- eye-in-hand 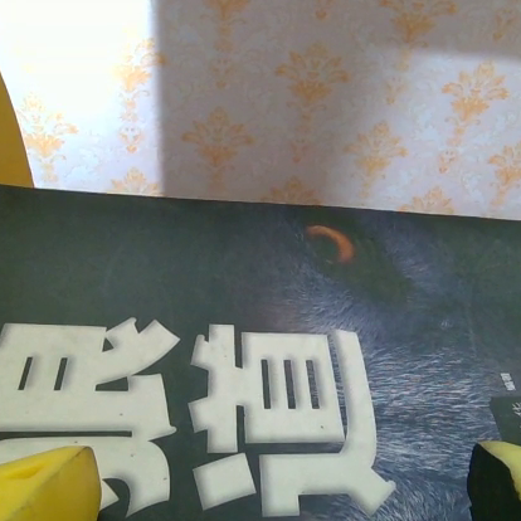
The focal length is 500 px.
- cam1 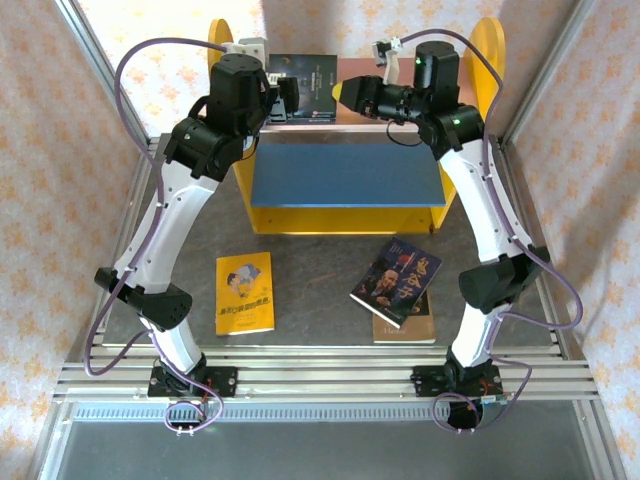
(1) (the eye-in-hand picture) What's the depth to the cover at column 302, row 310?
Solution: It's 13.8 cm away.
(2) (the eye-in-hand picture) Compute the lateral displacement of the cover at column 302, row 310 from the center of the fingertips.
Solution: For the cover at column 302, row 310: 0.4 cm right.
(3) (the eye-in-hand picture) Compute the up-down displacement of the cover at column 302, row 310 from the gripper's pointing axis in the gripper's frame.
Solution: Estimate: 0.6 cm up.
